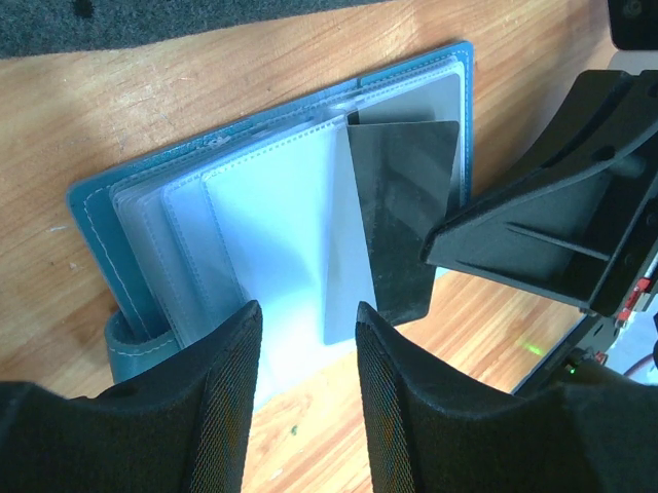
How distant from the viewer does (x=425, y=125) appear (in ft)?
0.547

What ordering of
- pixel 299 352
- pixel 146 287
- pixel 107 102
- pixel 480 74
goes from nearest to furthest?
pixel 107 102, pixel 146 287, pixel 299 352, pixel 480 74

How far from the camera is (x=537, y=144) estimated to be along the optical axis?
8.18 inches

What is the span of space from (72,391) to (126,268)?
0.044m

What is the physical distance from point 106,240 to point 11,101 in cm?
4.1

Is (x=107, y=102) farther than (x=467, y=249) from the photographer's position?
No

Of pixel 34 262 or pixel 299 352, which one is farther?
pixel 299 352

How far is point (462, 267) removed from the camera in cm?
18.5

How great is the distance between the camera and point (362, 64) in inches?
6.20

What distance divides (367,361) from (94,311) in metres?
0.083

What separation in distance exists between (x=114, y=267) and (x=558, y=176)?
169 millimetres

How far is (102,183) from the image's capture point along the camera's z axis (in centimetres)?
11.6

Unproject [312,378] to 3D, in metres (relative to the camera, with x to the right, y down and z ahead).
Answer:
(-0.008, 0.061, 0.203)

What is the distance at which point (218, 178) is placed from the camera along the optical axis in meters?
0.126

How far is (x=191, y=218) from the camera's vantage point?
0.410 feet

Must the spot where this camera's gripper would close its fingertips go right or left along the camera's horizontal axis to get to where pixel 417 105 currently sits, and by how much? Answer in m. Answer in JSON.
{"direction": "right", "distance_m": 0.042}

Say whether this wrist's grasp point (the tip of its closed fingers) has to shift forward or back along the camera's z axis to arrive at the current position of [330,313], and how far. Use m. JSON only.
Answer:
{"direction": "forward", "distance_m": 0.028}

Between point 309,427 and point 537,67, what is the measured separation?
8.23 inches

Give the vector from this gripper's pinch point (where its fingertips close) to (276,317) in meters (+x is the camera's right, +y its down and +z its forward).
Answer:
(-0.010, 0.006, 0.011)

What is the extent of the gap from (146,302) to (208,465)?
73mm

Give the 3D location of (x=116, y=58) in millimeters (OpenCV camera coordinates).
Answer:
(-54, -48, 110)

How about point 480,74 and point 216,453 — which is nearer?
point 216,453

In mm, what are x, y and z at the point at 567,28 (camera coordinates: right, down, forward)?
(118, -108, 226)

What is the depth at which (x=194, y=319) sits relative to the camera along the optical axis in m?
0.137

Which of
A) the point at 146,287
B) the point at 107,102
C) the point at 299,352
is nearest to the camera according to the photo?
the point at 107,102

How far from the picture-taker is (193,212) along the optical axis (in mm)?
125

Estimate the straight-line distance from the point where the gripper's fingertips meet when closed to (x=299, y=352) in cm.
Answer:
3.4
